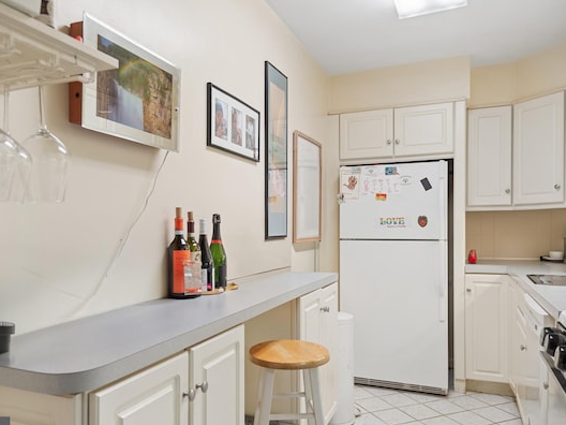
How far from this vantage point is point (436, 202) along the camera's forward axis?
10.5ft

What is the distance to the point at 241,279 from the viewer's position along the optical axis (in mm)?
2297

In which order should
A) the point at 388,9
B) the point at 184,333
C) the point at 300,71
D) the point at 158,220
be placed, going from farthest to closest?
1. the point at 300,71
2. the point at 388,9
3. the point at 158,220
4. the point at 184,333

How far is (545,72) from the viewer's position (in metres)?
3.33

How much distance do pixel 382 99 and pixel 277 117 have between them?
1.23 metres

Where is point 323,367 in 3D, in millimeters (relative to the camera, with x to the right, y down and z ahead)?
(215, 828, 2394)

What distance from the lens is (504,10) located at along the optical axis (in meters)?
2.71

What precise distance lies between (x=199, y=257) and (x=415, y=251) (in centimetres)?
198

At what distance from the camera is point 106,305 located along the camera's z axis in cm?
144

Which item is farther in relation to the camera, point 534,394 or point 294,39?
point 294,39

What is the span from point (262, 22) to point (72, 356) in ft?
7.26

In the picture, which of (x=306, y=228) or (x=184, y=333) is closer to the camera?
(x=184, y=333)

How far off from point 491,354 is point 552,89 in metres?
1.97

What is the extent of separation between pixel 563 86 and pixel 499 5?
954 millimetres

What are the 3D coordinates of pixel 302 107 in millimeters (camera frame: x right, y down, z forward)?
(144, -760, 3251)

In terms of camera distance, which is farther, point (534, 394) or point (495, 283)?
point (495, 283)

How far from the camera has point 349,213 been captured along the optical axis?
346 cm

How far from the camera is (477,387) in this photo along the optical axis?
334 cm

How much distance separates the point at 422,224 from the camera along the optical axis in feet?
10.6

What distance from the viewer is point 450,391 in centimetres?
333

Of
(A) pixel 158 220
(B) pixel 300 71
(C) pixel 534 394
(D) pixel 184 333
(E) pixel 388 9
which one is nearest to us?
(D) pixel 184 333

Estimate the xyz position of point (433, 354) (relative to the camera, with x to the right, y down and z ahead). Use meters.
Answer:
(1.08, 1.02, 3.22)

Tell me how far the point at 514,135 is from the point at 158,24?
9.27 feet
